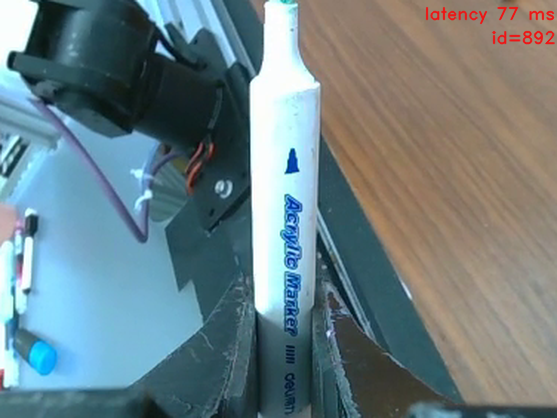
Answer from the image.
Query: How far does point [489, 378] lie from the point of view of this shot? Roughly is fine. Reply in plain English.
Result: The camera's distance to point [489, 378] comes out to 252 millimeters.
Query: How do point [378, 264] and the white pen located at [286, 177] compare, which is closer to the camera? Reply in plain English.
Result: Of point [378, 264] and the white pen located at [286, 177], the one in front from the camera's view is the white pen located at [286, 177].
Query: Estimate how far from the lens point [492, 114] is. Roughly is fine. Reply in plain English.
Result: The depth of point [492, 114] is 290 millimeters.
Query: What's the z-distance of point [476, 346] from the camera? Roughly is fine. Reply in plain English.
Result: In this image, the depth of point [476, 346] is roughly 261 millimeters.
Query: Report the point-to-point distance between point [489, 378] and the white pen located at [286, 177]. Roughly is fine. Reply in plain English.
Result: Point [489, 378] and the white pen located at [286, 177] sit about 189 millimeters from each other.
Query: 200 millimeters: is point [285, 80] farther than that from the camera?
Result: no
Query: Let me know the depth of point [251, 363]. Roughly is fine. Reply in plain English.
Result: Point [251, 363] has a depth from the camera of 96 millimeters.
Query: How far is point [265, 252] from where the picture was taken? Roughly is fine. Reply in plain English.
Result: The camera sees point [265, 252] at a depth of 114 millimeters.
